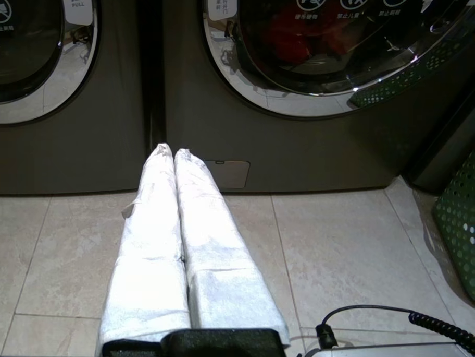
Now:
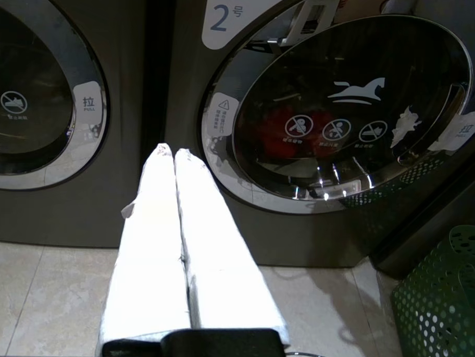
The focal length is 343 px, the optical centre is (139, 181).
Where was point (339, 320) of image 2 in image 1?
[377, 239]
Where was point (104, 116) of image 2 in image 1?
[95, 16]
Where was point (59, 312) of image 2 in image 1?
[71, 257]
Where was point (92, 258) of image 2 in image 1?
[102, 203]
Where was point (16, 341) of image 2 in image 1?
[28, 287]
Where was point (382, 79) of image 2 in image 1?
out of view
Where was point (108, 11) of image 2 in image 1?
out of view
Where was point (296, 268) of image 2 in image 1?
[323, 193]
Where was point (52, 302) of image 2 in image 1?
[63, 248]
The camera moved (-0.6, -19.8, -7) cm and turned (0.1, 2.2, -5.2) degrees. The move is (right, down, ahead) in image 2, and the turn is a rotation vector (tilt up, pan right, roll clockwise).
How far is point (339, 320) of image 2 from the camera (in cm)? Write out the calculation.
In image 1: (377, 239)
Lens distortion: small
With the camera's turn undone = (377, 239) rotated by (-0.1, -2.2, 5.2) degrees = (352, 258)
Disparity in y = 258 − 320 = -62 px
Pixels from centre = 258 − 181 = 77 px
Depth = (focal length × move down − pixels from centre × move ahead) / disparity = (343 × (-19.8) − 77 × (-7)) / (-62) = (-6791.4 − (-539)) / (-62) = -6252.4 / (-62) = 100.8 cm
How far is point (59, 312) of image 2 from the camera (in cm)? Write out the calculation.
In image 1: (71, 257)
Lens distortion: small
With the camera's turn undone = (71, 257) rotated by (-0.1, -2.2, 5.2) degrees = (50, 251)
Disparity in y = 251 − 312 = -61 px
Pixels from centre = 251 − 181 = 70 px
Depth = (focal length × move down − pixels from centre × move ahead) / disparity = (343 × (-19.8) − 70 × (-7)) / (-61) = (-6791.4 − (-490)) / (-61) = -6301.4 / (-61) = 103.3 cm
